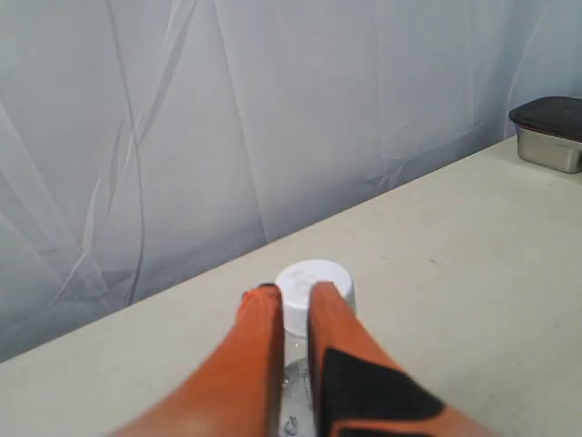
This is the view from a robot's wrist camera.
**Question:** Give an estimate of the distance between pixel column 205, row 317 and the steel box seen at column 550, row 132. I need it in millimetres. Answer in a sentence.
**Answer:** The vector from pixel column 205, row 317 to the steel box seen at column 550, row 132 has a length of 594 mm.

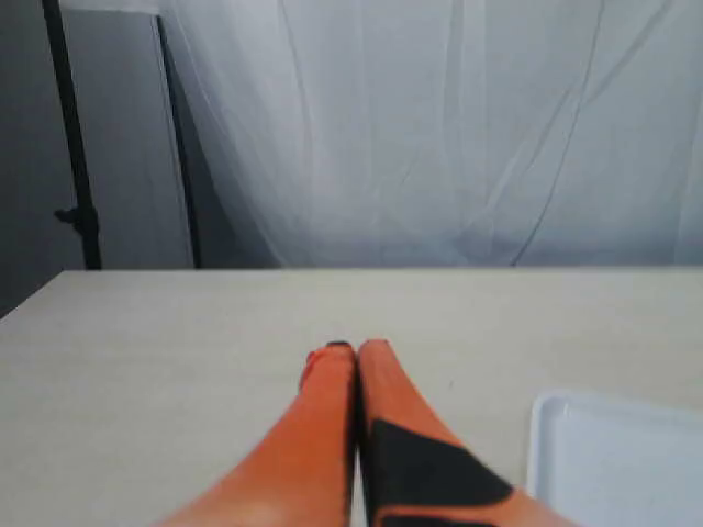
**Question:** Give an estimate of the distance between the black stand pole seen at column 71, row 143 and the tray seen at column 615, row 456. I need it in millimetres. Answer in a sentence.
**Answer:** The vector from the black stand pole seen at column 71, row 143 to the tray seen at column 615, row 456 has a length of 739 mm.

